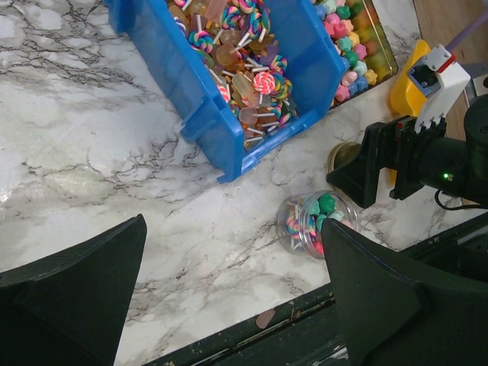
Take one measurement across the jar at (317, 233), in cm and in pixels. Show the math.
Actual span ≈ 7.8 cm
Opposite edges: (317, 192), (317, 258)
Span in the image = 258 − 192 = 66 px
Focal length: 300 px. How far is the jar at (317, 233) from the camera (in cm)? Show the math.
Depth = focal length × actual span ÷ span in the image = 300 × 7.8 ÷ 66 = 35.5 cm
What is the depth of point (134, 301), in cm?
30.3
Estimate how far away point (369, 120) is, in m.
0.471
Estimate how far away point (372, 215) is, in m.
0.455
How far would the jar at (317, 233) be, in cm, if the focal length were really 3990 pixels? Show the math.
Depth = focal length × actual span ÷ span in the image = 3990 × 7.8 ÷ 66 = 471.5 cm
